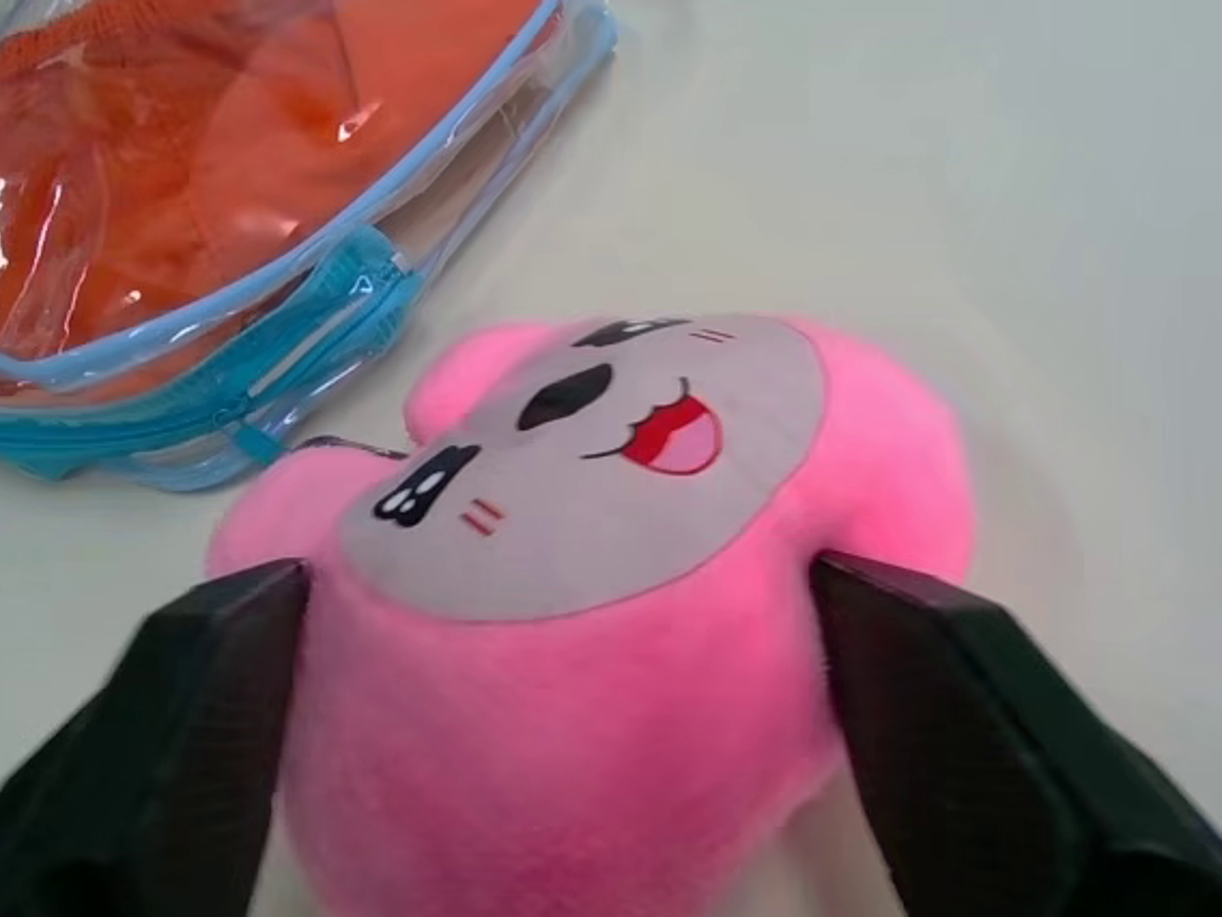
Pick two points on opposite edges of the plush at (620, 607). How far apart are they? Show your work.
Real size ≈ 9.4 cm
Opposite edges: (288, 822), (939, 402)
Apparent size = √((939 − 288)² + (822 − 402)²) = 775 px
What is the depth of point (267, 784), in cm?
8.0
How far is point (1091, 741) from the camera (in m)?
0.061
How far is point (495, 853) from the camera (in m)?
0.079
